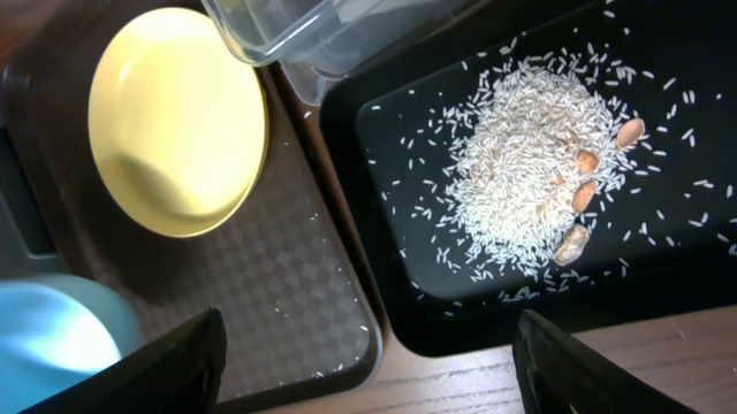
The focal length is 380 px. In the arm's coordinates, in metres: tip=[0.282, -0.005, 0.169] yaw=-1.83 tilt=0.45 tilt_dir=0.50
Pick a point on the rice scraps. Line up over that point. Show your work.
Rice scraps: pixel (519, 161)
Where the gripper would land: (447, 230)
Error right in the image ≈ 0.045 m
Error up in the image ≈ 0.048 m
Image right, in the arm's axes = (cos(yaw), sin(yaw)) = (cos(-1.83), sin(-1.83)) = (-0.256, -0.967)
Image up, in the arm's axes = (-sin(yaw), cos(yaw)) = (0.967, -0.256)
Move = error right × image right + error up × image up = 0.045 × (-0.256, -0.967) + 0.048 × (0.967, -0.256) = (0.035, -0.056) m
Target = tip + move = (0.282, -0.005) + (0.035, -0.056) = (0.317, -0.061) m
Length of the move = √(0.035² + (-0.056)²) = 0.066 m
Lined up already (within 0.02 m)? 0.066 ≥ 0.02, so no
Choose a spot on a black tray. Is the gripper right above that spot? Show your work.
Black tray: pixel (667, 286)
Where the gripper would land: (447, 230)
Error right in the image ≈ 0.129 m
Error up in the image ≈ -0.025 m
Image right, in the arm's axes = (cos(yaw), sin(yaw)) = (cos(-1.83), sin(-1.83)) = (-0.256, -0.967)
Image up, in the arm's axes = (-sin(yaw), cos(yaw)) = (0.967, -0.256)
Move = error right × image right + error up × image up = 0.129 × (-0.256, -0.967) + (-0.025) × (0.967, -0.256) = (-0.057, -0.118) m
Target = tip + move = (0.282, -0.005) + (-0.057, -0.118) = (0.225, -0.123) m
Length of the move = √((-0.057)² + (-0.118)²) = 0.131 m
Lined up (within 0.02 m)? 0.131 ≥ 0.02, so no
